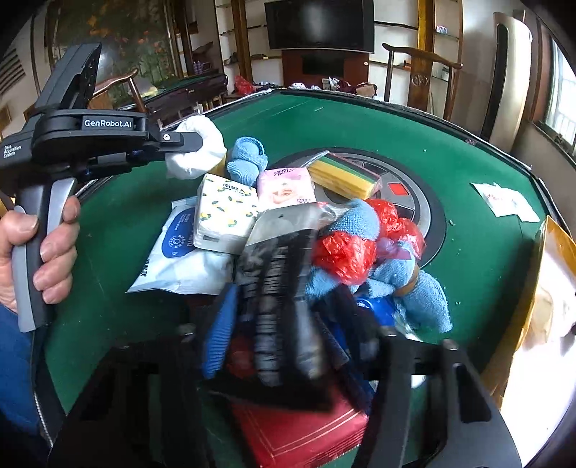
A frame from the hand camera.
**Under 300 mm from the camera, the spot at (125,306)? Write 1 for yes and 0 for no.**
1

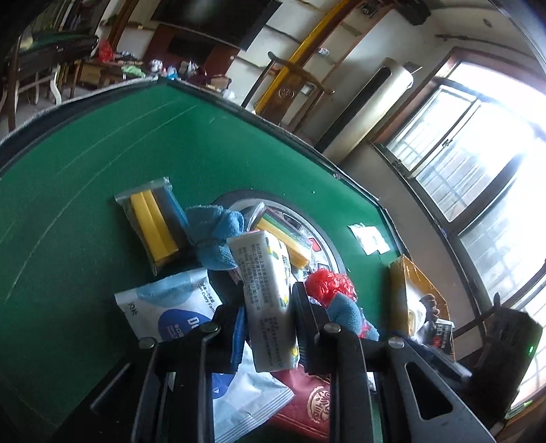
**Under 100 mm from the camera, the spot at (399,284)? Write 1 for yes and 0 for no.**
0

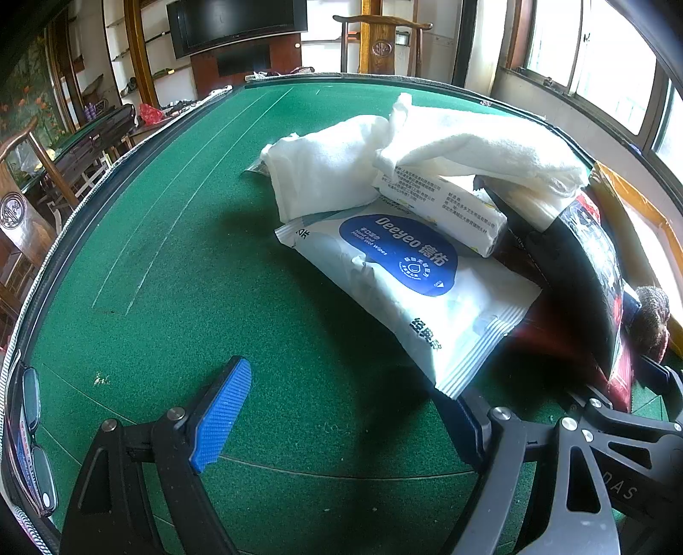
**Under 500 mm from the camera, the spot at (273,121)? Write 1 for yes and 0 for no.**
1

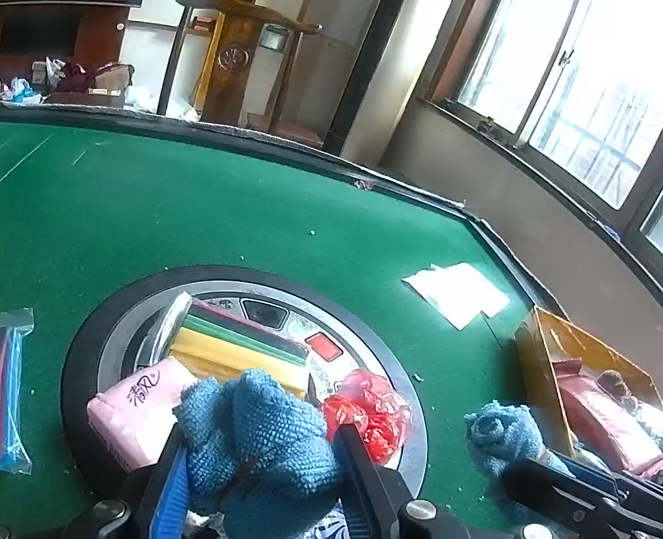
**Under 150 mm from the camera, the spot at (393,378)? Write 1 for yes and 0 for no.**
0

